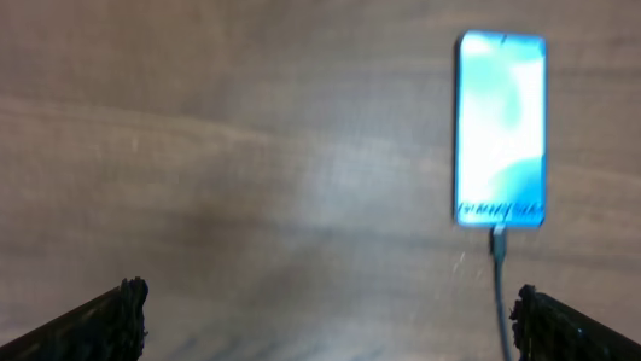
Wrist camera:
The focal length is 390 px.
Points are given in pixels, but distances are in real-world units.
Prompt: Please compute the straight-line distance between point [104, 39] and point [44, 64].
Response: approx 49 mm

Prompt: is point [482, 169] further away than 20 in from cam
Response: Nope.

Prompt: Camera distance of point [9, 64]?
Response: Depth: 302 mm.

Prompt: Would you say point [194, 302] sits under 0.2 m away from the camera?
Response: Nope.

